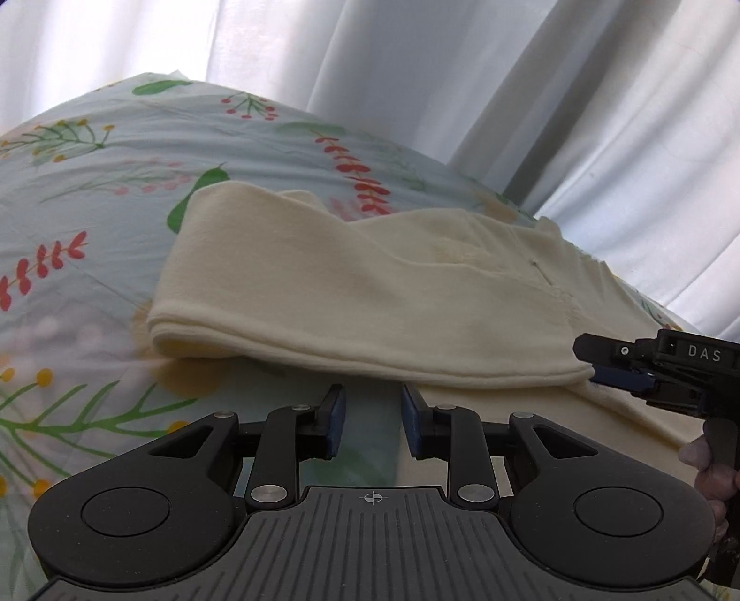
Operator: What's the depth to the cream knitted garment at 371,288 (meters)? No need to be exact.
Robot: 0.19 meters
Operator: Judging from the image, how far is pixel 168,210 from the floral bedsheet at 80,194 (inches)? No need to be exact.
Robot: 3 inches
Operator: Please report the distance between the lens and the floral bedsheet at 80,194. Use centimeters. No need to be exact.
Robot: 20 centimeters
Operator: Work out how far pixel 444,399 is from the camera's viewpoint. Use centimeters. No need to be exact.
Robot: 17 centimeters
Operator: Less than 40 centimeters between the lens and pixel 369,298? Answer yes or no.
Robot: yes
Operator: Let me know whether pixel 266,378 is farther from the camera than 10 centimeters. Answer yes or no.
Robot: yes
